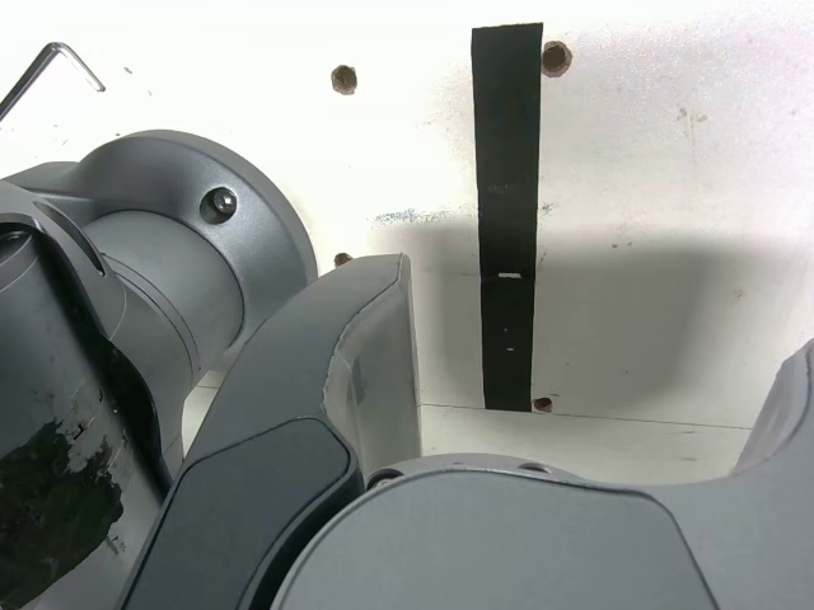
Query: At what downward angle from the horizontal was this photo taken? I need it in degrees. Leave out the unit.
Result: 55
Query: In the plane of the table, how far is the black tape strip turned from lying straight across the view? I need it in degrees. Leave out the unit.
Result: 84
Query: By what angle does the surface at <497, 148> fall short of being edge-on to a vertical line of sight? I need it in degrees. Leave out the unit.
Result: 90
